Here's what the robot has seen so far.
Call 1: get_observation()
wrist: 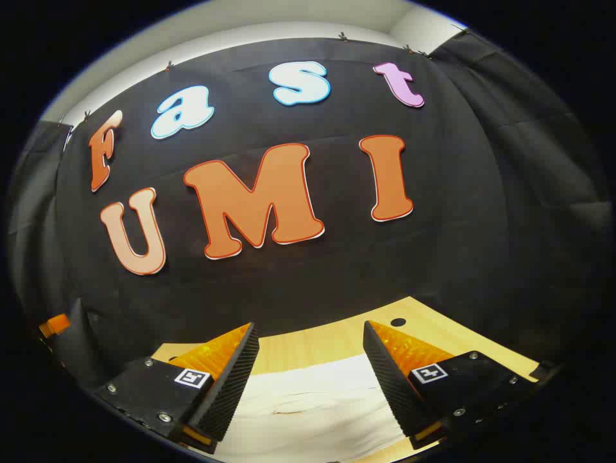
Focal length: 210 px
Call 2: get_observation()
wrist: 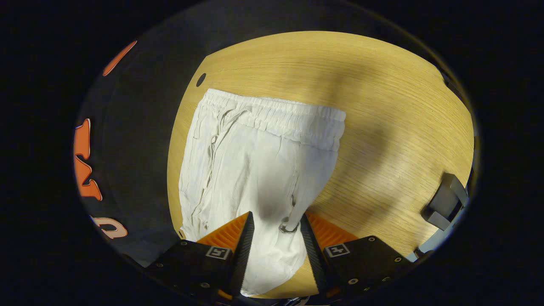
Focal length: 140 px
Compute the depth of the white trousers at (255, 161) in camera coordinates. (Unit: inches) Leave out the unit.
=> 6.2
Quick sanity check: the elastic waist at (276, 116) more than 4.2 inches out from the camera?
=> Yes.
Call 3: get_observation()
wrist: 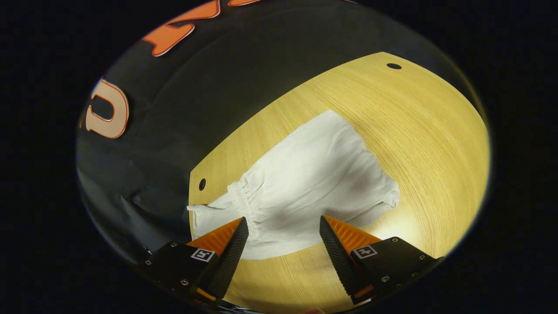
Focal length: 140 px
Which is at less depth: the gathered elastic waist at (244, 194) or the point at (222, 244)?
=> point at (222, 244)
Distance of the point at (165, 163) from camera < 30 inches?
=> Yes.
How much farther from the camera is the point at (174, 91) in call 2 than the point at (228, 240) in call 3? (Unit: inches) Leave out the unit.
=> 10.5
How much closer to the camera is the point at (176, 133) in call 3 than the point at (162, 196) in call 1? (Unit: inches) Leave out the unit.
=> 3.1
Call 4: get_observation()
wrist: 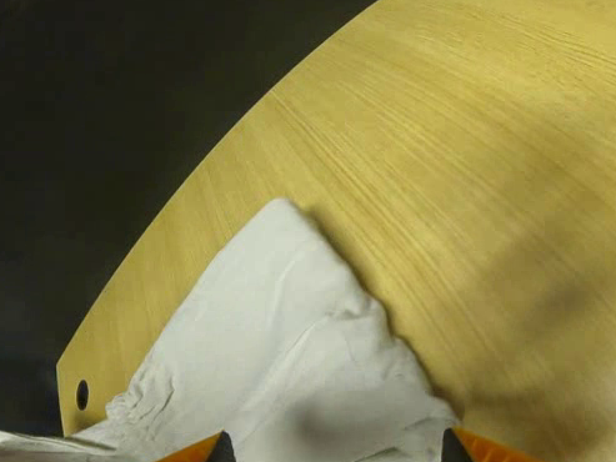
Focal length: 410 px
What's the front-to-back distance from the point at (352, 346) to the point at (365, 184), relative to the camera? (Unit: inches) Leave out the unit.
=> 4.0
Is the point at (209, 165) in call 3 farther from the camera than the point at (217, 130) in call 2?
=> Yes.
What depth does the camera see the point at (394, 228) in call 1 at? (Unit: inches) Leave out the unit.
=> 24.9
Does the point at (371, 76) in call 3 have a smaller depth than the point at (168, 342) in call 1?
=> Yes.
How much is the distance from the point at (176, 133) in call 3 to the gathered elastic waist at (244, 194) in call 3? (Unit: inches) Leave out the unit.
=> 13.8
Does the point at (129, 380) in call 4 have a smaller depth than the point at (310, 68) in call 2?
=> No.
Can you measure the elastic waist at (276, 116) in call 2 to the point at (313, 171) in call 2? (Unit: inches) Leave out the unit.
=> 3.1
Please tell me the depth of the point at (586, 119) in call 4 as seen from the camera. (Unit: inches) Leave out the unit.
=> 7.6
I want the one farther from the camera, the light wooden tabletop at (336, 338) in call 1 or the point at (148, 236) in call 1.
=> light wooden tabletop at (336, 338) in call 1
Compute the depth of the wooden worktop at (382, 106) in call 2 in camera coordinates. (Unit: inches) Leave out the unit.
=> 3.6
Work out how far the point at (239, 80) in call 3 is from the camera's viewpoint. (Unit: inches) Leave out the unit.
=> 12.5
